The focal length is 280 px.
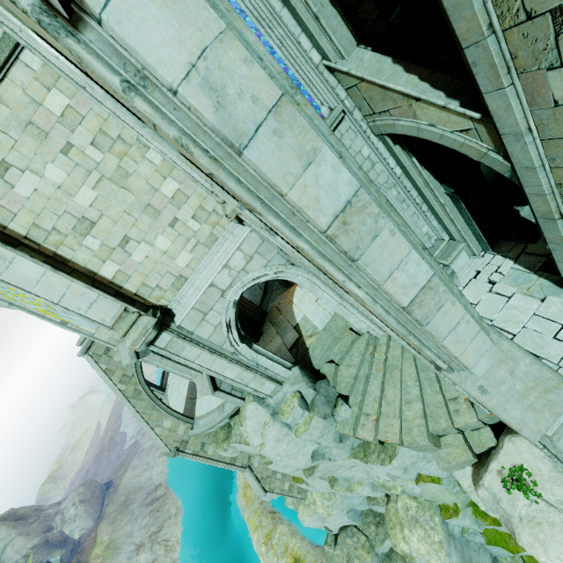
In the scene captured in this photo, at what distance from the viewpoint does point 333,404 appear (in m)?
9.78

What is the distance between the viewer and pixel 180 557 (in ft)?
104

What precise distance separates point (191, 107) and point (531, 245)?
11949 mm

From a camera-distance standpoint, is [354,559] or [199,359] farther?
[354,559]

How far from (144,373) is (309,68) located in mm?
78251

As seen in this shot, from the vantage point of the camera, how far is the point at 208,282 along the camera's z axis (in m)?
7.52

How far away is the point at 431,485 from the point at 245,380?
8.81m

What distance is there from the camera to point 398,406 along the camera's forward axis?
8.93m

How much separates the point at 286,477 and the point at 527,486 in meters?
14.8

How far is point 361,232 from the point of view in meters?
2.33

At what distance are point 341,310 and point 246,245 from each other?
167 inches

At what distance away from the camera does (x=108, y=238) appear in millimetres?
6723

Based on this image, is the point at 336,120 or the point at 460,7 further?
the point at 336,120

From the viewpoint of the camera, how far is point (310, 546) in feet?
71.9

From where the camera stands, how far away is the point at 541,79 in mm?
4188

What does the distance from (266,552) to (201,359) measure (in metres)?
26.4

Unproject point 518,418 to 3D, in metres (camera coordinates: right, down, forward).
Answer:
(3.07, 1.77, 3.65)

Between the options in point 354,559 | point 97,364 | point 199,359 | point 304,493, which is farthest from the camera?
point 304,493

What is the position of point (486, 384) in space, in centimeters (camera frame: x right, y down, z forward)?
(273, 138, 375)

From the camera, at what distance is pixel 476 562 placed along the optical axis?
456 inches

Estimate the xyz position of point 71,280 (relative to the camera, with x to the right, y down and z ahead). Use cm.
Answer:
(-466, -3, 625)

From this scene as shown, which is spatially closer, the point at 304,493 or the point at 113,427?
the point at 304,493

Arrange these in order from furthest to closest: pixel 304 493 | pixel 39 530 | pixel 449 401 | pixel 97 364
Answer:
pixel 39 530, pixel 304 493, pixel 97 364, pixel 449 401
